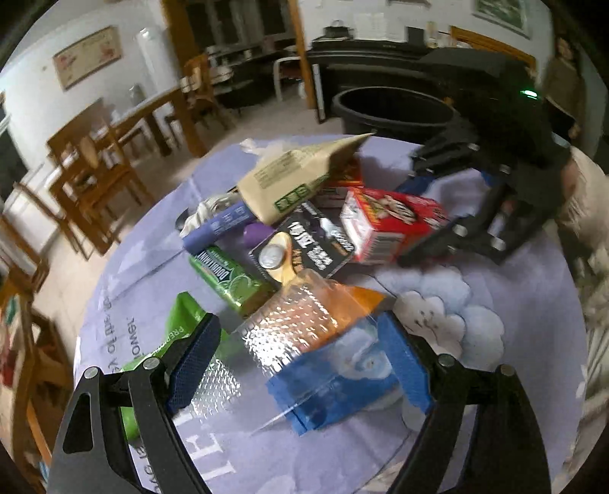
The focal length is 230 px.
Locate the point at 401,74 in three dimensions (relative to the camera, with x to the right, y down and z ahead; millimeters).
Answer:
(784, -1379, 1272)

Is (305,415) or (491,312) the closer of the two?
(305,415)

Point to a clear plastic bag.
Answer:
[301, 331]

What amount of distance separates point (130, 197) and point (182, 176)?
1.958 feet

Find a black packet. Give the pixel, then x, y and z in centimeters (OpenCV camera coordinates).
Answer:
(312,243), at (0.8, -0.6, 13.8)

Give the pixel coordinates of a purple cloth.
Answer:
(476, 304)

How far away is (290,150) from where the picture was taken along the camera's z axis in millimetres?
162

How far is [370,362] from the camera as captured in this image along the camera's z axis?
105 mm

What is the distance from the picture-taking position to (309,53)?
1.382 metres

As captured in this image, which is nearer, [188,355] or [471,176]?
[188,355]

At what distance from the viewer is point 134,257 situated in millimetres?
211

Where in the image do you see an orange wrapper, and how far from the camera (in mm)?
(358, 300), 114 mm

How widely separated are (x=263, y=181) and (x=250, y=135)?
7.252ft

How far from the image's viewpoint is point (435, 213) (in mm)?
136

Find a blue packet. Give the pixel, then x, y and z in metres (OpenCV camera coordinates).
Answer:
[335,391], at (0.018, 0.070, 0.103)

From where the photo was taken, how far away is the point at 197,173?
296 millimetres

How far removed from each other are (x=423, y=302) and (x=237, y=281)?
0.395ft

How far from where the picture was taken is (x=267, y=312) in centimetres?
12.6

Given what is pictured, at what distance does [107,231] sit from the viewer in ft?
3.728

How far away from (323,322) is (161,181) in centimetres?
223.1

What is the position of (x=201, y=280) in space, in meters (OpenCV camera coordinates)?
(-0.082, 0.022, 0.186)

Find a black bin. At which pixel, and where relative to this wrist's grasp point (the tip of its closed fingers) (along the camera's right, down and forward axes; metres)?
(392, 110), offset (0.224, -0.379, 0.323)
